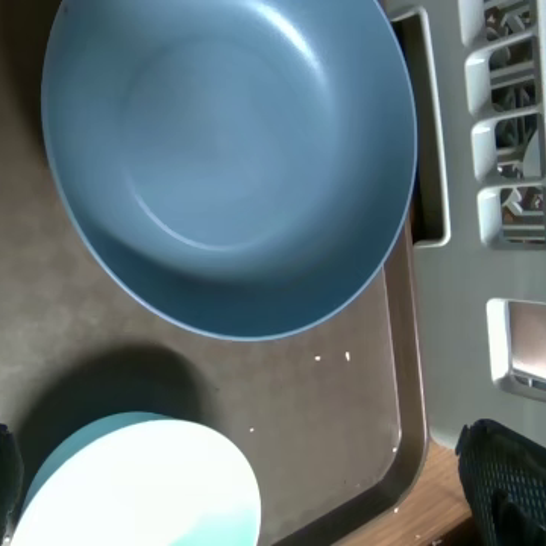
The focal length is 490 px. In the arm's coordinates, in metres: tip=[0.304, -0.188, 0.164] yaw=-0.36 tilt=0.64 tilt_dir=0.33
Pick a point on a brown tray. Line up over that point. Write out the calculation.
Brown tray: at (21, 346)
Where the gripper would land: (61, 320)
Offset right in the image ≈ -0.019 m
Offset up in the image ≈ -0.011 m
Image right, in the arm's axes = (cos(yaw), sin(yaw)) = (cos(-0.36), sin(-0.36)) = (0.936, -0.352)
Image up, in the arm's axes = (-sin(yaw), cos(yaw)) = (0.352, 0.936)
Move = offset right · image right + offset up · image up = -0.019 · (0.936, -0.352) + (-0.011) · (0.352, 0.936) = (-0.022, -0.004) m
Target = tip + move = (0.304, -0.188) + (-0.022, -0.004) = (0.282, -0.192) m
Distance to move = √((-0.022)² + (-0.004)²) = 0.022 m
Lined up before moving (within 0.02 m)? 0.022 ≥ 0.02, so no
